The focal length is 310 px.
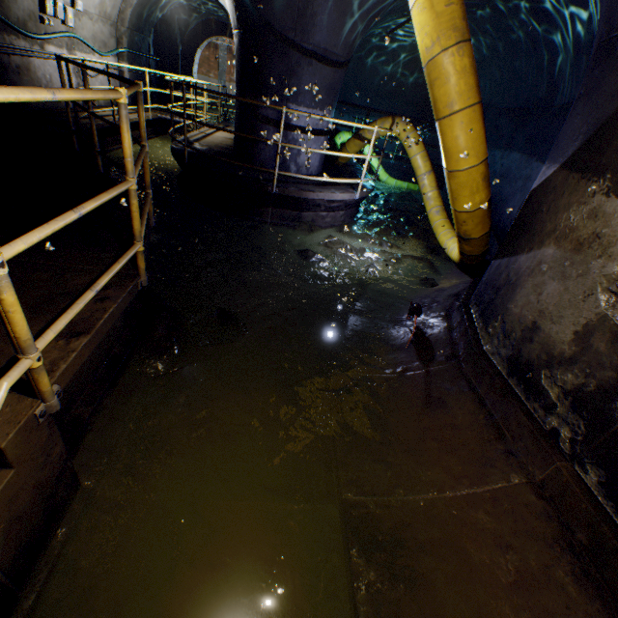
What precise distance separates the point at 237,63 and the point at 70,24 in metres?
5.21

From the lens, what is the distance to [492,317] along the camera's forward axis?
3088 millimetres

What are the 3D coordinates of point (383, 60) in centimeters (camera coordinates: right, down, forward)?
(290, -963, 1197)

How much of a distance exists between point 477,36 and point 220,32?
43.5 ft

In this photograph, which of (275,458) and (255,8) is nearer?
(275,458)

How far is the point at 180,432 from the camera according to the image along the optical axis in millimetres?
2514

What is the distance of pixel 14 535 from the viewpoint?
4.64 feet

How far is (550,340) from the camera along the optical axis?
2.37 m

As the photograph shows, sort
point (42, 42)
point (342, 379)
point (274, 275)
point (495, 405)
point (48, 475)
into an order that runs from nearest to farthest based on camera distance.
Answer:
1. point (48, 475)
2. point (495, 405)
3. point (342, 379)
4. point (274, 275)
5. point (42, 42)

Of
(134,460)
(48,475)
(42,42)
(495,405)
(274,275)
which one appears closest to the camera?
(48,475)

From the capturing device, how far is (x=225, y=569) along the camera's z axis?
1861 millimetres

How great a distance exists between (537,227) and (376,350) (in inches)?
76.5

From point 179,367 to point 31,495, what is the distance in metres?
1.48

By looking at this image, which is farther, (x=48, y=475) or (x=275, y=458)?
(x=275, y=458)

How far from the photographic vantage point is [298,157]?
6.77 metres

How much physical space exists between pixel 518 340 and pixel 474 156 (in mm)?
1835

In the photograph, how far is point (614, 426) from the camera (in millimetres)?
1889

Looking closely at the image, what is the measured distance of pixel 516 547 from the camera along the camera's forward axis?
1.96 metres

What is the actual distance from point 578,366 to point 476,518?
1264mm

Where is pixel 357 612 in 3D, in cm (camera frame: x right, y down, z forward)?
(27, 169, 172)

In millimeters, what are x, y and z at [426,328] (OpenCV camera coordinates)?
(1462, 247, 3852)

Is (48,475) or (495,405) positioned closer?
(48,475)

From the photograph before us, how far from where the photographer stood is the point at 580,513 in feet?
6.28
